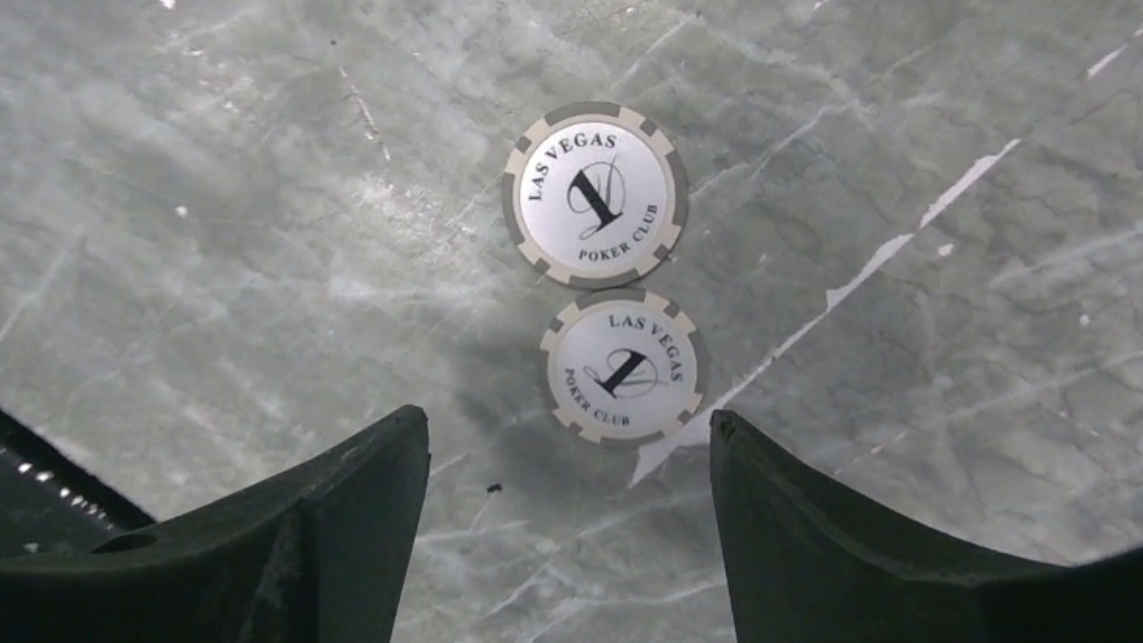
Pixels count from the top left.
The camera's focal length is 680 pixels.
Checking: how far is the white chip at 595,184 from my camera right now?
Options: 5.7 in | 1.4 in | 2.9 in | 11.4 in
5.7 in

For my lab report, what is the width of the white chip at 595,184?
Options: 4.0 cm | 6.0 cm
4.0 cm

